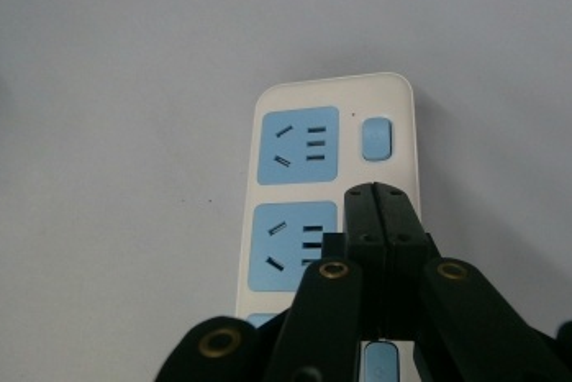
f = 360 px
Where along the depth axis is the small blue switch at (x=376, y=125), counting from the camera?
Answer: About 6 in.
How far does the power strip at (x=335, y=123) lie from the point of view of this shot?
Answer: About 6 in.
